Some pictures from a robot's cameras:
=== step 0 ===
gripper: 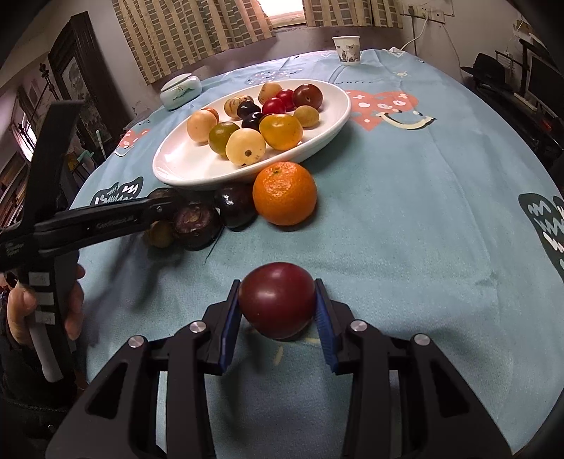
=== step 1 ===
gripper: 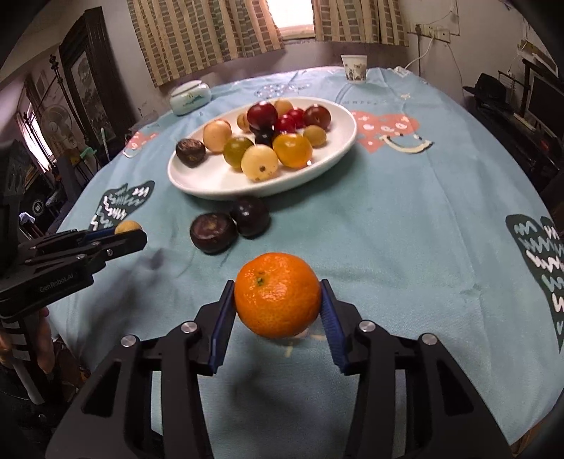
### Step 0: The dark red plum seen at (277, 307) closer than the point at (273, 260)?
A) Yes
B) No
A

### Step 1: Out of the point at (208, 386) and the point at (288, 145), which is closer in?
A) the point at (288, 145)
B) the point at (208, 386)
B

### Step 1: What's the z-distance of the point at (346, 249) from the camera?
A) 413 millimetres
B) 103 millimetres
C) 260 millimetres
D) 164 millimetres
D

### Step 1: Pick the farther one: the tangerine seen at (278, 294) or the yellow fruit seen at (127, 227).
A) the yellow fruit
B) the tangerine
A

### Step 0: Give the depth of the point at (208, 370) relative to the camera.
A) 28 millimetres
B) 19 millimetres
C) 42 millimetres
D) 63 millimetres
D

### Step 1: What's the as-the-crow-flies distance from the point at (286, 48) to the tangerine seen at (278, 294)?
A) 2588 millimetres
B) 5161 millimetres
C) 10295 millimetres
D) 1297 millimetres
D

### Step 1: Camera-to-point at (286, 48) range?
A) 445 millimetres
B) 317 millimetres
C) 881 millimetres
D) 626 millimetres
C

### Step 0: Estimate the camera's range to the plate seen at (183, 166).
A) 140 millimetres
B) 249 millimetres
B

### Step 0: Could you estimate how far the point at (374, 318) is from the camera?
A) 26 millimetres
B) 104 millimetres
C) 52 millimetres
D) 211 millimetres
B

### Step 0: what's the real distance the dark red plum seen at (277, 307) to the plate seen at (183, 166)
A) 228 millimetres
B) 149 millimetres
A

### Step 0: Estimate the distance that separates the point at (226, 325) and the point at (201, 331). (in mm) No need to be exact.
11 millimetres.

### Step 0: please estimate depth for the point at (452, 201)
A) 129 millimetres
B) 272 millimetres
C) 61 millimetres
A

